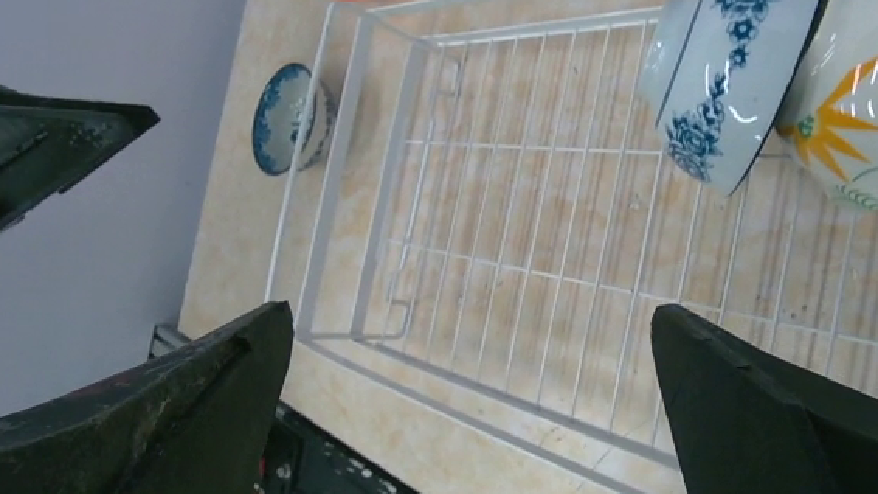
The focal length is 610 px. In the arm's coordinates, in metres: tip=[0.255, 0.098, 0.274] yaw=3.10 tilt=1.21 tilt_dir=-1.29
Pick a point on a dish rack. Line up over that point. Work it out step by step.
Dish rack: pixel (525, 219)
Spot straight below the gripper: (772, 333)
Offset right in the picture ≈ -0.175 m
Offset up in the picture ≈ 0.092 m
Picture right, in the arm's axes = (cos(yaw), sin(yaw)) = (cos(3.10), sin(3.10)) = (-0.999, 0.042)
Picture up, in the arm's axes = (-sin(yaw), cos(yaw)) = (-0.042, -0.999)
Move = offset right × picture right + offset up × picture up = -0.175 × (-0.999, 0.042) + 0.092 × (-0.042, -0.999) = (0.171, -0.099) m
Goal = tip + move = (0.255, 0.098) + (0.171, -0.099) = (0.426, -0.001) m
Length of the move = √(0.171² + (-0.099)²) = 0.198 m
Lined up already (within 0.02 m)? 0.198 ≥ 0.02, so no
